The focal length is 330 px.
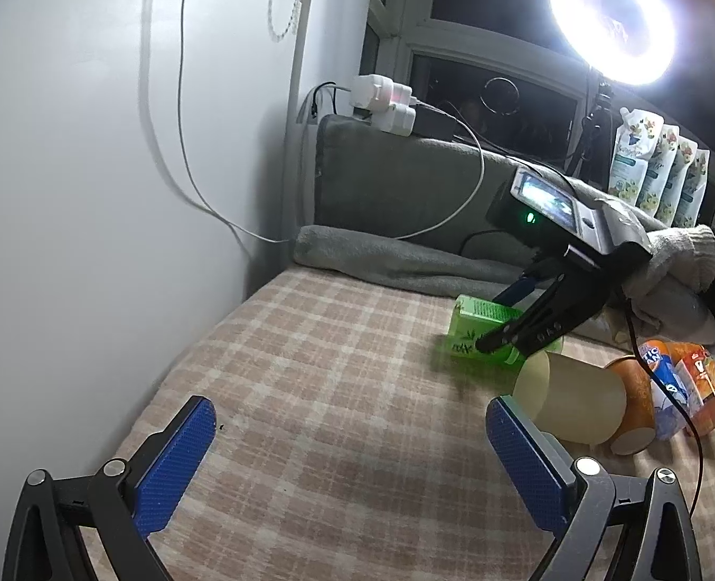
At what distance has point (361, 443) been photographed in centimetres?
21.8

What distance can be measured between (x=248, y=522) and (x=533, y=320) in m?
0.23

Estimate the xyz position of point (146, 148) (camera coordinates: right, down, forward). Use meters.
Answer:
(-0.173, -0.119, 0.208)

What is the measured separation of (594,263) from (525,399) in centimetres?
13.3

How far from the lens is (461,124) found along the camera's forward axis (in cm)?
39.4

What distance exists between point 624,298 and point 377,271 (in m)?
0.30

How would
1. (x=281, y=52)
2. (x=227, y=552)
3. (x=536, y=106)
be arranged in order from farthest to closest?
(x=536, y=106)
(x=281, y=52)
(x=227, y=552)

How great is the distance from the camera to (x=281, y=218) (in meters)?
0.50

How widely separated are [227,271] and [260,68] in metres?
0.26

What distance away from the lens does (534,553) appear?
140 millimetres

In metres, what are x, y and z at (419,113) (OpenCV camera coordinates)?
(0.082, -0.233, 0.378)

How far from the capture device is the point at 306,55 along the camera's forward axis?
1.265 feet

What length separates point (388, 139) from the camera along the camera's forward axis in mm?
401

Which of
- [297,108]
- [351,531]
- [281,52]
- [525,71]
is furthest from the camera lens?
[525,71]

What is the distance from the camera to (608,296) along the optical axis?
0.17m

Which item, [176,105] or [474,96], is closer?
[176,105]

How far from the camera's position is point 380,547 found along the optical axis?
14.9 cm

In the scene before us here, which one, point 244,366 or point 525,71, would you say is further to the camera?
point 525,71

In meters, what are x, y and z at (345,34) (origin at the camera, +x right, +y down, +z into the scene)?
(-0.021, -0.494, 0.482)

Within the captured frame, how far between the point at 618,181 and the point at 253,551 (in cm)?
77.9

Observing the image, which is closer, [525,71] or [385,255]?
[385,255]

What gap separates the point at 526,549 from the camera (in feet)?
0.47

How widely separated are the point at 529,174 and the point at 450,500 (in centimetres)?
25.3
